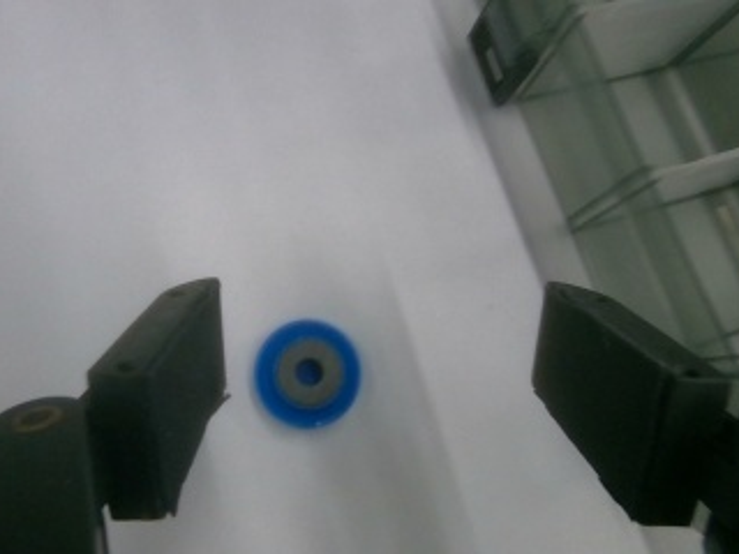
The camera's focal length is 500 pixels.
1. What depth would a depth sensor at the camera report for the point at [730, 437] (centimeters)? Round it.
Around 7 cm.
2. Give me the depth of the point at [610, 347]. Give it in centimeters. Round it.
8 cm.
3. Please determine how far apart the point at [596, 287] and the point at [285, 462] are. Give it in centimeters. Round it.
~11 cm
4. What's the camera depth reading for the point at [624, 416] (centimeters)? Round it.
Approximately 8 cm.
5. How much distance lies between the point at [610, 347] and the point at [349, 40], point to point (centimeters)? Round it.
That's roughly 14 cm.
